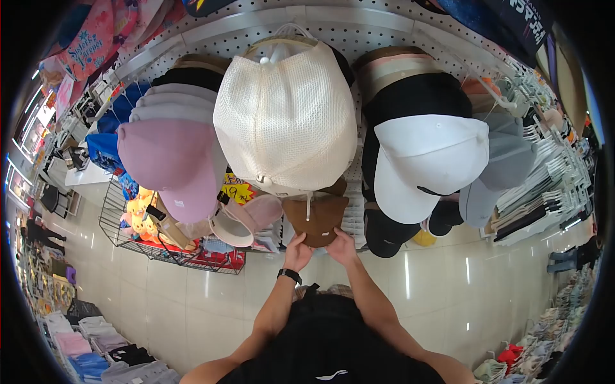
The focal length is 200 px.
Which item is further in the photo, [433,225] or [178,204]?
[433,225]

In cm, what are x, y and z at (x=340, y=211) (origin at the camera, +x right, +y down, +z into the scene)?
(9.4, 4.9, 57.5)

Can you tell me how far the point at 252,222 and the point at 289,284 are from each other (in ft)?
0.704

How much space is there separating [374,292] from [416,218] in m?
0.280

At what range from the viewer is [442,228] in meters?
0.569

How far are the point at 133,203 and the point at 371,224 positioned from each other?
49.07 inches

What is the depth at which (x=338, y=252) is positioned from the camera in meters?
0.633

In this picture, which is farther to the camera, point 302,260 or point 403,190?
point 302,260

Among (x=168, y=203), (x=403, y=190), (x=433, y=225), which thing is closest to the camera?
(x=403, y=190)

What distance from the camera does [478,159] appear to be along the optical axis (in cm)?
16.7

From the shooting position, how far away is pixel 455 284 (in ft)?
5.132

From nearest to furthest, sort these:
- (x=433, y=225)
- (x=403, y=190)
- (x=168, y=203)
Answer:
(x=403, y=190) → (x=168, y=203) → (x=433, y=225)

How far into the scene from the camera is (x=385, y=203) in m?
0.327

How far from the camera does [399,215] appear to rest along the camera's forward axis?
0.318 meters

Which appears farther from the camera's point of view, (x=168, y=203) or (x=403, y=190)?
(x=168, y=203)

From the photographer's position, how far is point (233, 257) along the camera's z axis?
1488 mm

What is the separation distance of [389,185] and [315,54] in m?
0.236

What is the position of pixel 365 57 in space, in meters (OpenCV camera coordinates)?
(0.119, -0.287, 0.326)

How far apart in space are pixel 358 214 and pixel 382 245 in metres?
0.239

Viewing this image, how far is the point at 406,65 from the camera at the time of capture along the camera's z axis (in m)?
0.232

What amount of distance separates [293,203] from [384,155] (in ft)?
0.976

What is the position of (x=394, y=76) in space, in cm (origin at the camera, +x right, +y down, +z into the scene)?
(13.4, -18.4, 24.4)

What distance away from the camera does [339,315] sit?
430 mm
